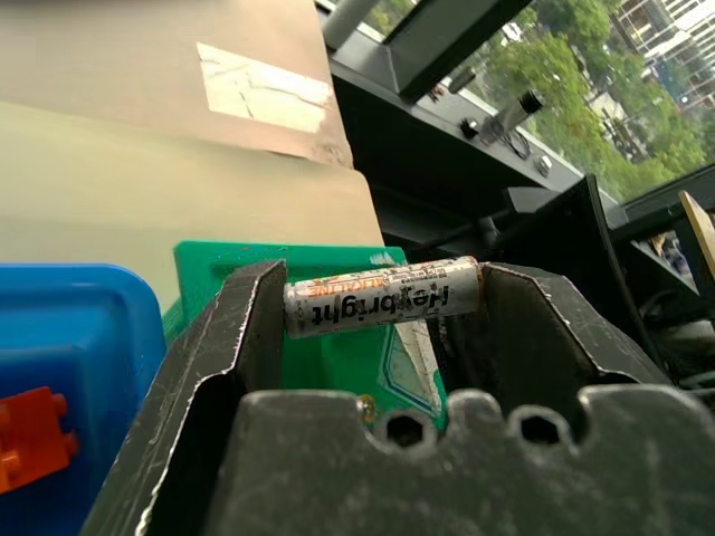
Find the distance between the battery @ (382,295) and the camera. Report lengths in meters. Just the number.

0.108

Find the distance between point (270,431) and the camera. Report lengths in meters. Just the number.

0.055

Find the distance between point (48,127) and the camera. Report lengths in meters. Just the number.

0.221

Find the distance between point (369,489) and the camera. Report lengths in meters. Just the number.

0.048

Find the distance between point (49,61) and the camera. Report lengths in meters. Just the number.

0.237

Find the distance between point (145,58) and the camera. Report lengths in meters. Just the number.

0.283

